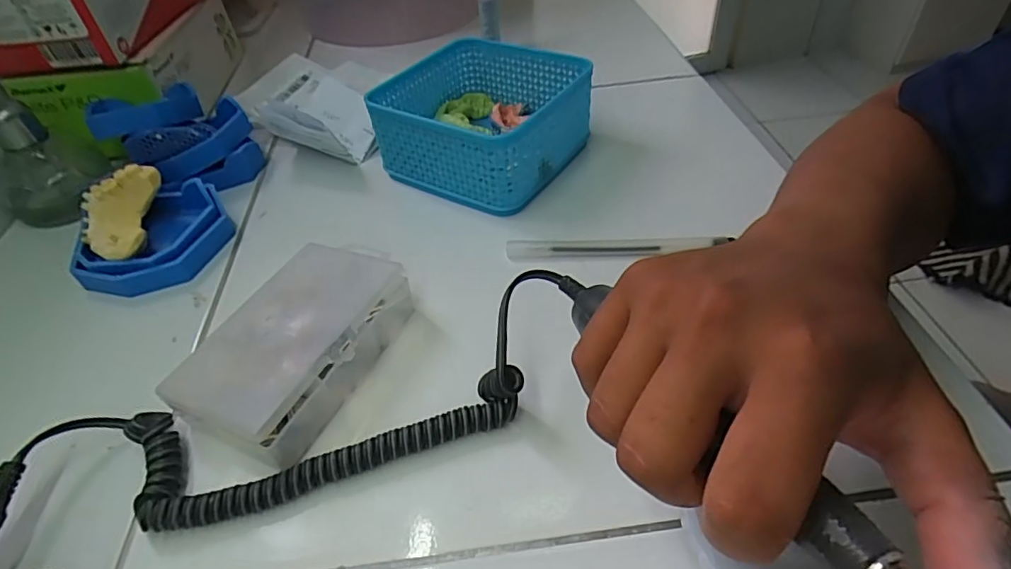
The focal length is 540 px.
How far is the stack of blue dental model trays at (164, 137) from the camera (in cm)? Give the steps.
Edge pixels: (86, 125), (255, 142)
Physical size ≈ 13.5 cm
Size in pixels = √((255 − 86)² + (142 − 125)²) = 170 px
Depth = focal length × physical size / size in pixels = 540 × 13.5 / 170 = 42.9 cm
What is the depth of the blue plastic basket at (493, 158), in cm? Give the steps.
Edge pixels: (365, 104), (590, 104)
Physical size ≈ 17.4 cm
Size in pixels = 590 − 365 = 225 px
Depth = focal length × physical size / size in pixels = 540 × 17.4 / 225 = 41.8 cm
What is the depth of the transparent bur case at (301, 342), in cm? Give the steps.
Edge pixels: (216, 436), (392, 260)
Physical size ≈ 13.3 cm
Size in pixels = √((392 − 216)² + (436 − 260)²) = 249 px
Depth = focal length × physical size / size in pixels = 540 × 13.3 / 249 = 28.8 cm
